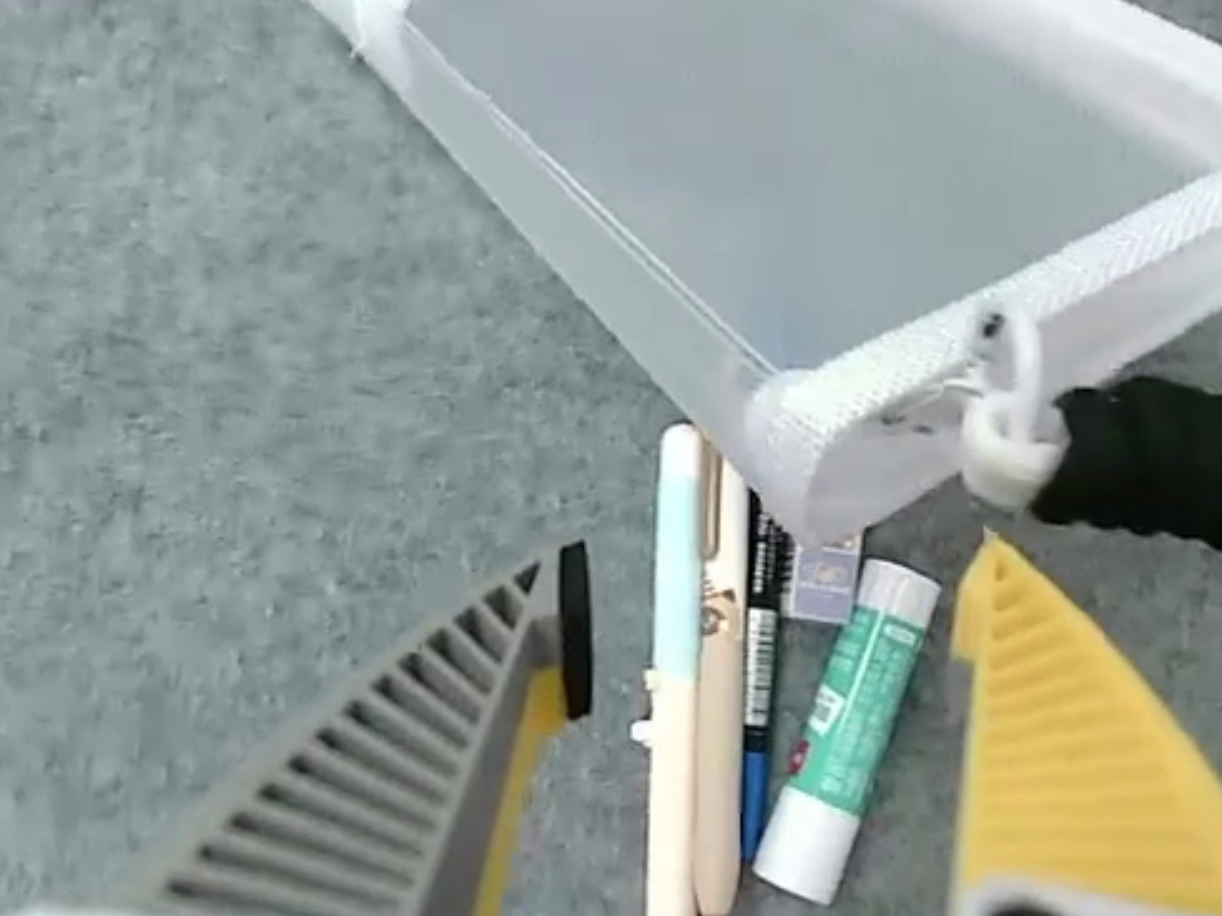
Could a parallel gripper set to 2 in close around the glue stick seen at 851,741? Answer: yes
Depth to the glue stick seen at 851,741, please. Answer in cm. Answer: around 26.9 cm
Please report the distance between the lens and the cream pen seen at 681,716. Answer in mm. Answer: around 272 mm
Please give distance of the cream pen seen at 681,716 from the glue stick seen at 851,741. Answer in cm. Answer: around 4.1 cm
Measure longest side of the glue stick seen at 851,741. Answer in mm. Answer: around 80 mm
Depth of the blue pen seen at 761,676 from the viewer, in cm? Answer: around 27.9 cm
